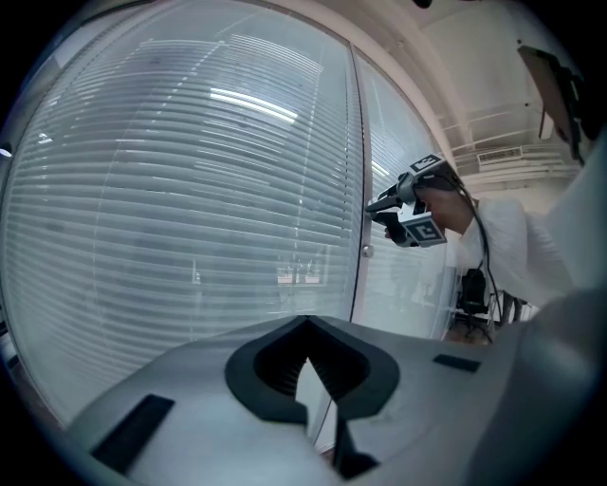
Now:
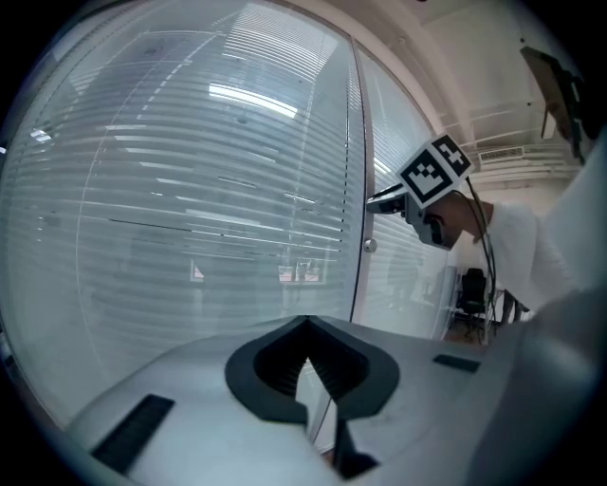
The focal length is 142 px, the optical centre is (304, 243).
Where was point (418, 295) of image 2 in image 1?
[418, 296]
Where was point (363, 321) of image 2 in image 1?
[363, 321]
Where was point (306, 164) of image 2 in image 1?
[307, 168]
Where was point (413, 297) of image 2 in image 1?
[414, 298]
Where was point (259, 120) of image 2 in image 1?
[260, 126]
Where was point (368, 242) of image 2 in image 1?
[365, 248]
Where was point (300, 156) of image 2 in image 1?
[300, 161]
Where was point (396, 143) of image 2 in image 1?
[394, 147]
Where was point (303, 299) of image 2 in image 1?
[304, 300]
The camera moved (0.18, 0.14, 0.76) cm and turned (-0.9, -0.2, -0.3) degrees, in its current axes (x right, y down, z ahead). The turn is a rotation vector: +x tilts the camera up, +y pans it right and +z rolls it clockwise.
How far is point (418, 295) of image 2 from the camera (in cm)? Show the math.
Match in image 1: (418, 296)
Lens distortion: too large to triangulate
Depth ≈ 56.4 cm
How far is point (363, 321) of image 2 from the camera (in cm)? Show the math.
Match in image 1: (363, 321)
Lens distortion: too large to triangulate
Depth ≈ 34.4 cm
